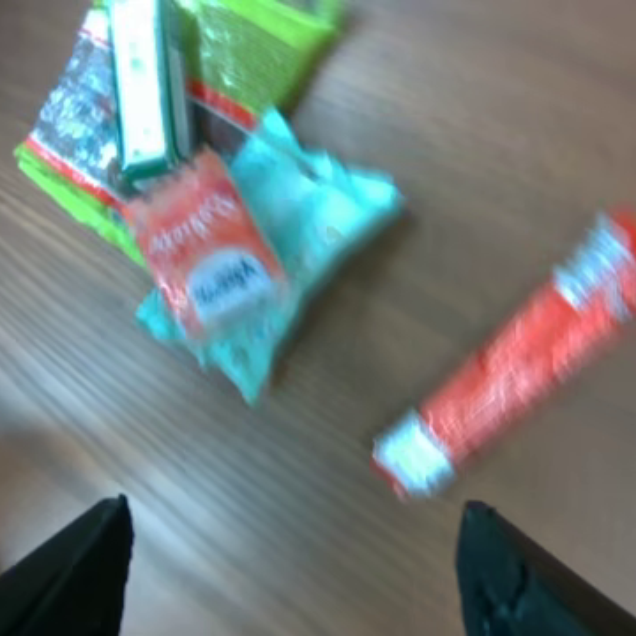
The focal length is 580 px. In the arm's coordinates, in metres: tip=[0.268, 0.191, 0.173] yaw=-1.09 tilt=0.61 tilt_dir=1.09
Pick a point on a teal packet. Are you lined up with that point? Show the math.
Teal packet: at (324, 204)
Spot straight below the gripper: (436, 418)
Error right in the image ~ -0.048 m
Error up in the image ~ 0.096 m
Image right, in the arm's axes = (cos(yaw), sin(yaw)) = (cos(-1.09), sin(-1.09)) = (0.462, -0.887)
Image up, in the arm's axes = (-sin(yaw), cos(yaw)) = (0.887, 0.462)
Move = error right * image right + error up * image up = -0.048 * (0.462, -0.887) + 0.096 * (0.887, 0.462) = (0.063, 0.087) m
New position = tip + move = (0.268, 0.191) + (0.063, 0.087) = (0.331, 0.278) m
Distance to move = sqrt(0.063**2 + 0.087**2) = 0.107 m
Lined up (within 0.02 m)? 0.107 >= 0.02, so no
